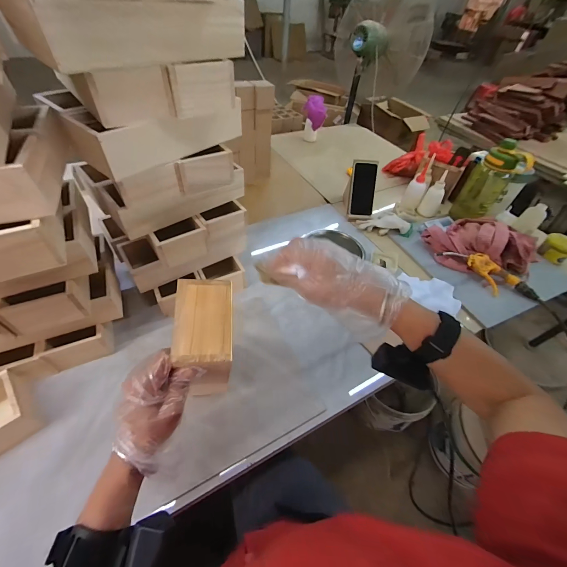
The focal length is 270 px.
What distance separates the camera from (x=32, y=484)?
1.389ft

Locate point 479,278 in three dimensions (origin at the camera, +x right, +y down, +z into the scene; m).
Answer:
(0.552, -0.014, 0.772)

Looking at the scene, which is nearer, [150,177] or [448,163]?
[150,177]

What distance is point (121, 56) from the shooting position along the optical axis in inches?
13.23

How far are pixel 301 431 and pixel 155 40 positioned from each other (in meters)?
0.624

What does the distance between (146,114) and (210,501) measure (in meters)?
0.890

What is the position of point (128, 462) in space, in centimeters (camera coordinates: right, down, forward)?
(-15.5, 17.9, 27.4)

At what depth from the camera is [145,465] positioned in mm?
273

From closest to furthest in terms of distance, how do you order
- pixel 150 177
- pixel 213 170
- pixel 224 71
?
pixel 224 71 → pixel 150 177 → pixel 213 170

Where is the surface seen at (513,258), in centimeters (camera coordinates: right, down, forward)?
(66.8, -7.3, 79.7)

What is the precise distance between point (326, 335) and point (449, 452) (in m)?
0.878

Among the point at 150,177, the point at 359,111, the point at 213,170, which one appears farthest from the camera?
the point at 359,111

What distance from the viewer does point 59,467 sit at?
43.9cm

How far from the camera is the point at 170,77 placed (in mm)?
377

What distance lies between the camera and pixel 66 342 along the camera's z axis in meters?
0.523

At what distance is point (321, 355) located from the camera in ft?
1.953

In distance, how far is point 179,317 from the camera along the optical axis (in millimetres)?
306

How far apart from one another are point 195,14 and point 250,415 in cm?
62.2

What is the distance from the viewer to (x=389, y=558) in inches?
8.35

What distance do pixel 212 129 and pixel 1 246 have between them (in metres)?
0.345

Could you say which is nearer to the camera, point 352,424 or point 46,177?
point 46,177

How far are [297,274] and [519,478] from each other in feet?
0.843

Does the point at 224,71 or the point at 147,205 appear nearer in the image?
the point at 224,71
